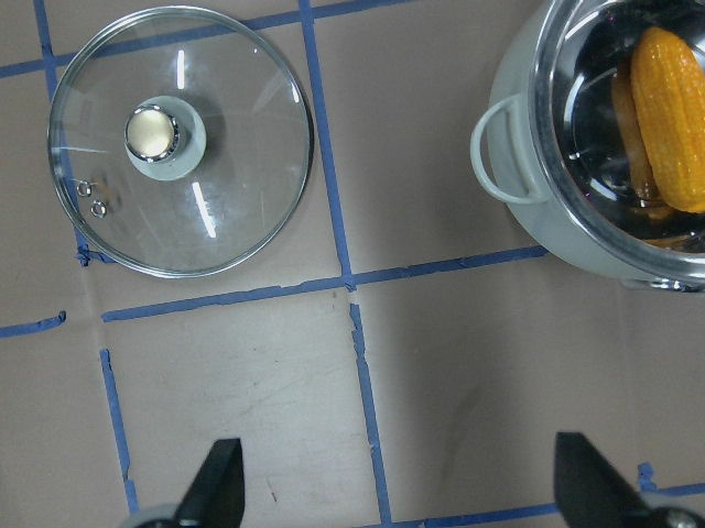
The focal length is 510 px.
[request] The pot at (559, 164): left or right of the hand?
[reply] Right
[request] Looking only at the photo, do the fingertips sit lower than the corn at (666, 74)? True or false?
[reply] True
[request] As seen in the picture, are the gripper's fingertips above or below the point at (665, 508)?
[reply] Above
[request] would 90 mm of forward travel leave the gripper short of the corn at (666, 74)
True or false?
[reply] True
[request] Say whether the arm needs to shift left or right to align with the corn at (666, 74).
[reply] Right
